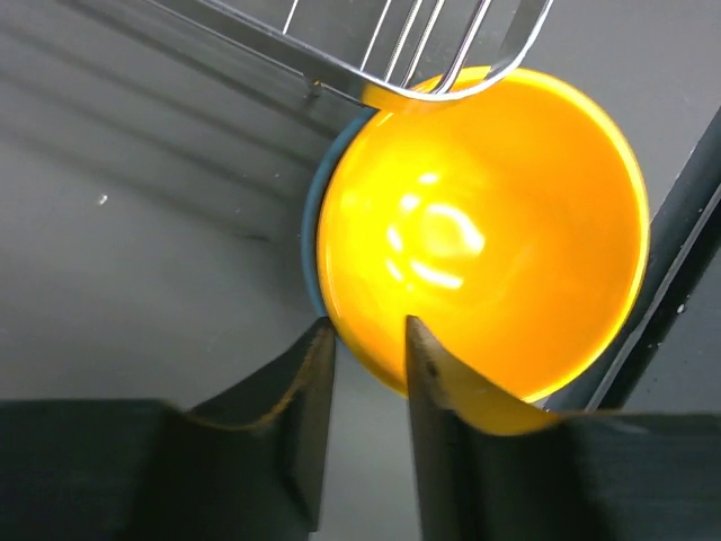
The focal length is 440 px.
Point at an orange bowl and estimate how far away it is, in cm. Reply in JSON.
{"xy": [487, 216], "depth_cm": 17.8}
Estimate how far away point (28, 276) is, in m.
0.18
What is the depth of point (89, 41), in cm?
16.5
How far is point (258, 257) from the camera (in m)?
0.19
